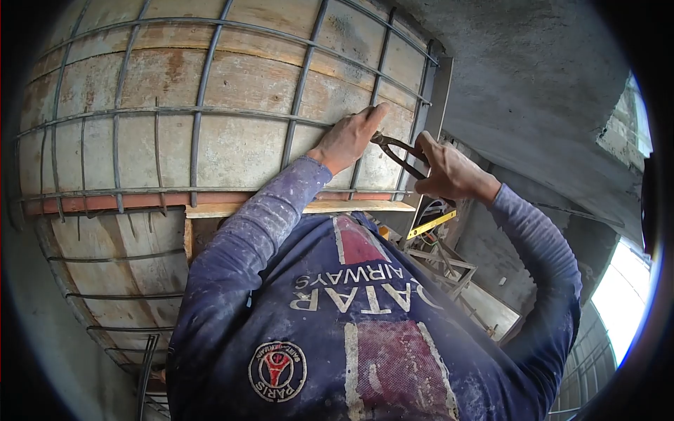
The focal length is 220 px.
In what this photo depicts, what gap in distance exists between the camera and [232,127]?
0.986 feet

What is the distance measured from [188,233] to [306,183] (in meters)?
0.20

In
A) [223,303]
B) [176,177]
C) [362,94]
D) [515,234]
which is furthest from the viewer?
[362,94]

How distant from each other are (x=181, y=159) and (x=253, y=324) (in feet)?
0.87

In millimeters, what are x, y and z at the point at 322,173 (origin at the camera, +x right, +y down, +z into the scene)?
(-10, -52, 335)

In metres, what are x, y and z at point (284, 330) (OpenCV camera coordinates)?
(-0.040, 0.110, 0.165)

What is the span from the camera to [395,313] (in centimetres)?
19.7

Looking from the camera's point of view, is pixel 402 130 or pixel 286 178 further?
pixel 402 130

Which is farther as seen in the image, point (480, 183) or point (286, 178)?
point (286, 178)

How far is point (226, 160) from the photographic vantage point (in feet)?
1.04

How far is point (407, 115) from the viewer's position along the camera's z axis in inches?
19.57

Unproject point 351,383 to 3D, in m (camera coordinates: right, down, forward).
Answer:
(0.017, 0.135, 0.122)

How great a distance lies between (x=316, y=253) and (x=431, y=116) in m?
0.51

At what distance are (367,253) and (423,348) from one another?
16.0cm

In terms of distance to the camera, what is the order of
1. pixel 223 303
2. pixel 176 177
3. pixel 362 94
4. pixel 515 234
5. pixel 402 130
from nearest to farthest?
pixel 223 303 → pixel 515 234 → pixel 176 177 → pixel 362 94 → pixel 402 130

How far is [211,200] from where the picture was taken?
0.33 meters

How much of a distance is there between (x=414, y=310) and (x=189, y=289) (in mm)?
259

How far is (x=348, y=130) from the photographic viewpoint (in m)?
0.34

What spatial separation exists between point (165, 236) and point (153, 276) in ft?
0.45

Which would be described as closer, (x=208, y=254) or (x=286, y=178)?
(x=208, y=254)

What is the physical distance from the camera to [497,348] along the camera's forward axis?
0.454 feet

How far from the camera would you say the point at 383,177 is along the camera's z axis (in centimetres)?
53.7

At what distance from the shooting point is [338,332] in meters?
0.17
